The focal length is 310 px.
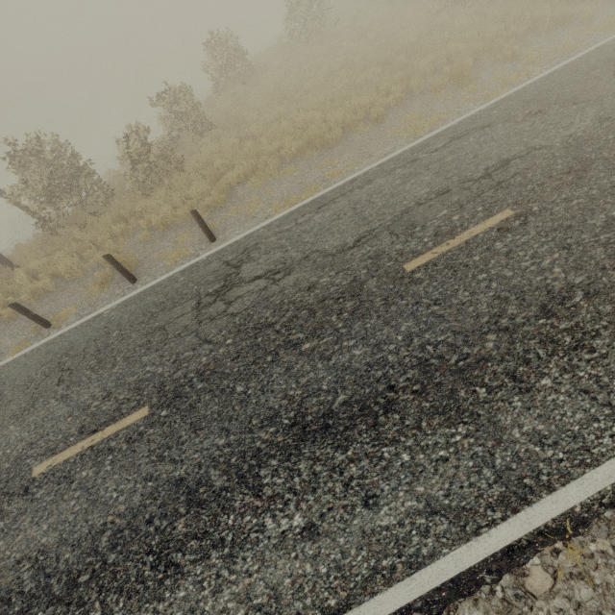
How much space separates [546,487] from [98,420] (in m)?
6.75

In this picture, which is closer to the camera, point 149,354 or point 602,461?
point 602,461

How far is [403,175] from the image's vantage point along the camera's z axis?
23.9ft

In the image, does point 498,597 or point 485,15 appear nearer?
point 498,597

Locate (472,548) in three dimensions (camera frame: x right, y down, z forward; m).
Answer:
(1.74, 2.53, 3.24)

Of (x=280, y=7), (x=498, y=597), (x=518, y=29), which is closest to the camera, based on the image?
(x=498, y=597)

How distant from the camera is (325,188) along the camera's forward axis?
810 cm

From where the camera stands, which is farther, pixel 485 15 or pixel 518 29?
pixel 485 15

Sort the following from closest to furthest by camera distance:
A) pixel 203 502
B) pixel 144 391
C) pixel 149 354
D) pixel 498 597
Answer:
pixel 498 597
pixel 203 502
pixel 144 391
pixel 149 354

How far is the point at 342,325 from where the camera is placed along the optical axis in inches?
205

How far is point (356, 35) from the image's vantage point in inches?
583

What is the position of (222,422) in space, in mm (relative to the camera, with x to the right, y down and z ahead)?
(-1333, 1800, 4820)

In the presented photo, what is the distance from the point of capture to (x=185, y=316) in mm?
6562

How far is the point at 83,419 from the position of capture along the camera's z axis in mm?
5684

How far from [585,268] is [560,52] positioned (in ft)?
28.5

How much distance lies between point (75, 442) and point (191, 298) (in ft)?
10.9

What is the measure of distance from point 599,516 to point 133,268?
10.3 meters

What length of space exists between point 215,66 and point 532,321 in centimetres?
1808

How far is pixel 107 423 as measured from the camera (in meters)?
5.46

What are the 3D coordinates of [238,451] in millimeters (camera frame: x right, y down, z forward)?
(-1001, 2093, 4480)

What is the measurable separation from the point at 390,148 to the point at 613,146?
4.62 metres

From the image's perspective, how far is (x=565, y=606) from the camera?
2.93 metres
